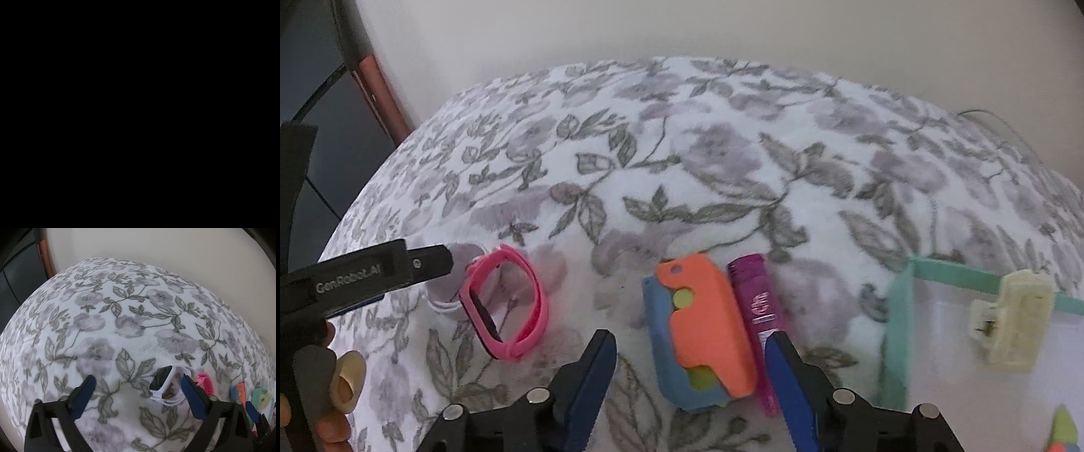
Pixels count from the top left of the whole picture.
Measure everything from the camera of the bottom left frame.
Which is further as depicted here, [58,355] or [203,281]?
[203,281]

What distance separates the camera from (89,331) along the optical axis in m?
0.170

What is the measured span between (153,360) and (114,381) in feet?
0.207

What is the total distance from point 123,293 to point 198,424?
0.298 metres

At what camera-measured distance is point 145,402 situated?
0.127 meters

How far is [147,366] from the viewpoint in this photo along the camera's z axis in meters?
0.149

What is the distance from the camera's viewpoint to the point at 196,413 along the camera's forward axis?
0.222ft

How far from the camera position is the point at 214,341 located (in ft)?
0.575

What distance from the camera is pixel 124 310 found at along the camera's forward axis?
197 millimetres

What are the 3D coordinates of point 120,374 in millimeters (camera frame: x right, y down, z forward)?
(-23, 39, 141)

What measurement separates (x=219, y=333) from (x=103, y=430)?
0.288 metres

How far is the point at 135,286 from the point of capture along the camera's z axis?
0.239 meters

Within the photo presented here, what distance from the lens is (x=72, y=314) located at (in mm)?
186

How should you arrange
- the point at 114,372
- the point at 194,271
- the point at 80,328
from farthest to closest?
the point at 194,271
the point at 80,328
the point at 114,372

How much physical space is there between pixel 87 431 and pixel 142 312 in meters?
0.221

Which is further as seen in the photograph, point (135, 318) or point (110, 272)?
point (110, 272)

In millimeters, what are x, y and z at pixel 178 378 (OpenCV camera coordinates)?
(60, 47, 144)
